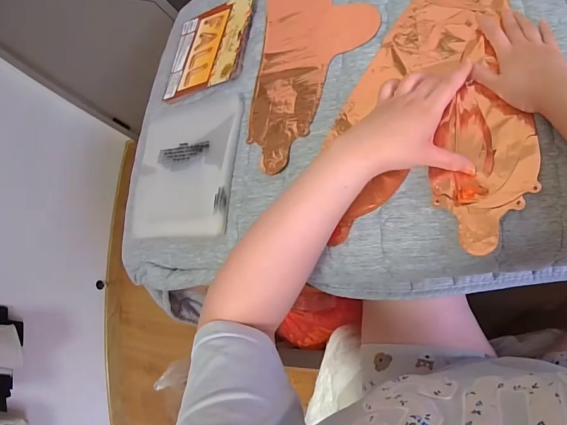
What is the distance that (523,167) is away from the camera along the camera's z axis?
34.7 centimetres

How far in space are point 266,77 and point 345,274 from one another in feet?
1.030

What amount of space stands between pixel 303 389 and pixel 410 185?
1.773ft

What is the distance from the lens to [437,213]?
1.281 ft

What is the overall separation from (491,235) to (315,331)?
1.606 feet

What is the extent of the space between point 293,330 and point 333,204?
0.461 metres

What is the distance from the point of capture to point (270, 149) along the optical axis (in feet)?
1.712

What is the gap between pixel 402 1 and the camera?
1.591 feet

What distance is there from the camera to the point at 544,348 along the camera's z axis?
513 millimetres

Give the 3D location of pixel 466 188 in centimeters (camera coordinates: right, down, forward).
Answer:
(19.2, -2.5, 37.8)

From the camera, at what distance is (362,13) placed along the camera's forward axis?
512 mm

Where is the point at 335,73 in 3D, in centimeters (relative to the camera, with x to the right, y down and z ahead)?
(6.5, -19.0, 50.5)

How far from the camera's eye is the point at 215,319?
0.395 meters

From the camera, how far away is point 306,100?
0.512 m

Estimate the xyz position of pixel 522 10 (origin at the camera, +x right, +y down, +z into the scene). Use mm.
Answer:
(297, -274, 388)

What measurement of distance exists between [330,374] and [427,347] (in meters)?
0.236

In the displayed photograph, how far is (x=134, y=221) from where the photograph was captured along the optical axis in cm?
62.9
